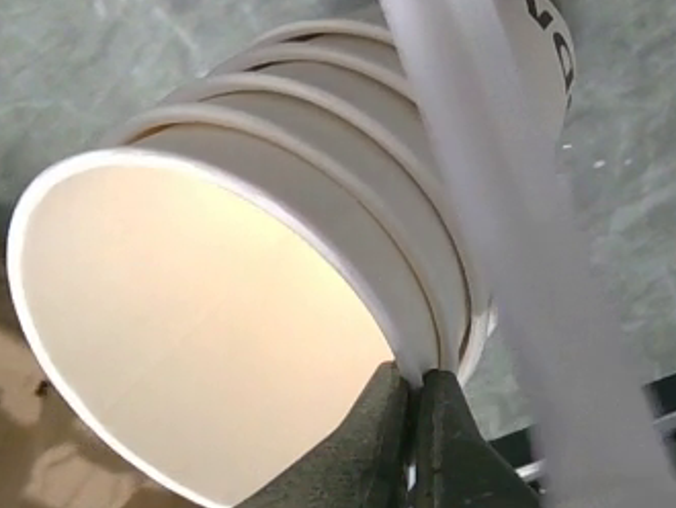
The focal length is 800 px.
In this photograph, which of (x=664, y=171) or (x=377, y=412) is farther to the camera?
(x=664, y=171)

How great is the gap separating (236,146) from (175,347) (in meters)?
0.069

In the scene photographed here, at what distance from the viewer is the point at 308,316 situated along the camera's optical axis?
197mm

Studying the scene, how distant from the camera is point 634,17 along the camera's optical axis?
281mm

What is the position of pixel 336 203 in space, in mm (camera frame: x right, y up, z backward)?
(0, 8, -132)

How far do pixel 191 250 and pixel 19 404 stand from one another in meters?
0.209

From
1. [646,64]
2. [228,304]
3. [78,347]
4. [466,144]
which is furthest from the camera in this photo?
[646,64]

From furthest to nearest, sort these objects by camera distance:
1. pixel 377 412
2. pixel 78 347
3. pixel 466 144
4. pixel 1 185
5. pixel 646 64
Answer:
pixel 1 185, pixel 646 64, pixel 78 347, pixel 377 412, pixel 466 144

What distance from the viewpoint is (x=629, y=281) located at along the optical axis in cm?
33.6

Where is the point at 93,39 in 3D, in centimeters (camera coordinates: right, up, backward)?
(-8.8, 7.8, -31.0)

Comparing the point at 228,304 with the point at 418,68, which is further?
the point at 228,304

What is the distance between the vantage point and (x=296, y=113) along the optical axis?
146 mm

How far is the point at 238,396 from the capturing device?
0.189 m

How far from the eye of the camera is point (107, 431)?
0.587ft

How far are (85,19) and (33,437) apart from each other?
0.175m

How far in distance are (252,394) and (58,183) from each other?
7.0 centimetres

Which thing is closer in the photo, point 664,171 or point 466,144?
point 466,144

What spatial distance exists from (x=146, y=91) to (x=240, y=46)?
4.1 centimetres

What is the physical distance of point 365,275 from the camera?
0.414ft

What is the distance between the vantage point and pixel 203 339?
192 mm

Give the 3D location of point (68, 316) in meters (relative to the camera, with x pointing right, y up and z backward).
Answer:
(-0.054, -0.013, -0.173)

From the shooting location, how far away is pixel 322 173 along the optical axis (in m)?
0.136

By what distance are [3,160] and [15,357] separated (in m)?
0.086
